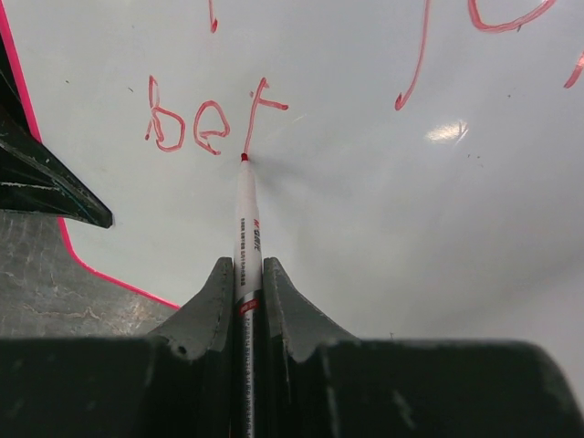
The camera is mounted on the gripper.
how far away is the marker near (247, 219) from the camera in this shot
I need it in cm.
Answer:
14.5 cm.
Check whether the distance from the camera to the spot at (227, 82) exceeds 30 cm. Write 1 for yes and 0 for no.
Answer:
0
The spot at (494, 134) vs the spot at (125, 192), which is nearer the lens?
Answer:
The spot at (494, 134).
Camera distance of the spot at (411, 157) in cm?
Answer:
16.1 cm.
Depth estimate for the spot at (230, 19), please. I need it in cm.
Answer:
14.3 cm.
